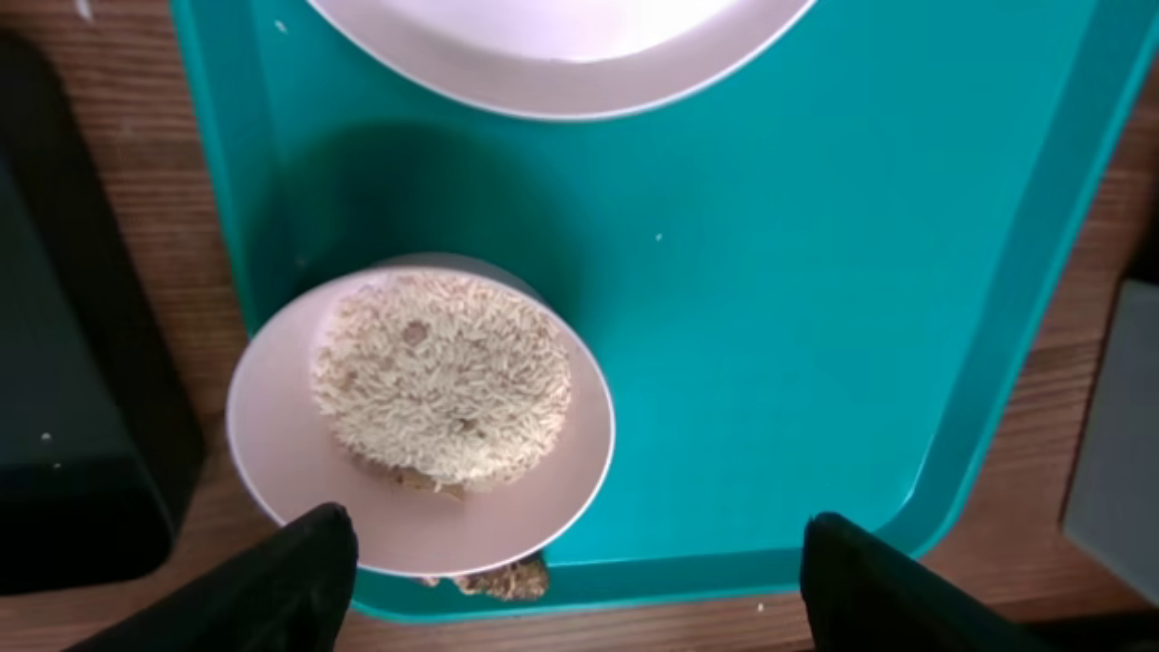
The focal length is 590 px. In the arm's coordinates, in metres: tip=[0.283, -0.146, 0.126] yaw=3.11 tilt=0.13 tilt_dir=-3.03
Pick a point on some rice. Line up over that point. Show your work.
Rice: pixel (440, 379)
Going straight down, the gripper lands at: (532, 267)
Offset right in the image ≈ -0.034 m
Offset up in the image ≈ -0.036 m
Image right, in the arm's axes = (cos(yaw), sin(yaw)) = (cos(3.11), sin(3.11)) = (-1.000, 0.032)
Image up, in the arm's axes = (-sin(yaw), cos(yaw)) = (-0.032, -1.000)
Move = offset right · image right + offset up · image up = -0.034 · (-1.000, 0.032) + (-0.036) · (-0.032, -1.000) = (0.035, 0.035) m
Goal = tip + move = (0.283, -0.146) + (0.035, 0.035) = (0.318, -0.111) m
Length of the move = √(0.035² + 0.035²) = 0.049 m
Lined up to begin with (within 0.02 m)? 0.049 ≥ 0.02, so no
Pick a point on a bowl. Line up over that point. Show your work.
Bowl: pixel (431, 535)
Going straight down, the gripper lands at: (532, 267)
Offset right in the image ≈ -0.042 m
Offset up in the image ≈ -0.093 m
Image right, in the arm's axes = (cos(yaw), sin(yaw)) = (cos(3.11), sin(3.11)) = (-1.000, 0.032)
Image up, in the arm's axes = (-sin(yaw), cos(yaw)) = (-0.032, -1.000)
Move = offset right · image right + offset up · image up = -0.042 · (-1.000, 0.032) + (-0.093) · (-0.032, -1.000) = (0.045, 0.092) m
Goal = tip + move = (0.283, -0.146) + (0.045, 0.092) = (0.328, -0.054) m
Length of the move = √(0.045² + 0.092²) = 0.102 m
Lined up to begin with (within 0.02 m)? 0.102 ≥ 0.02, so no
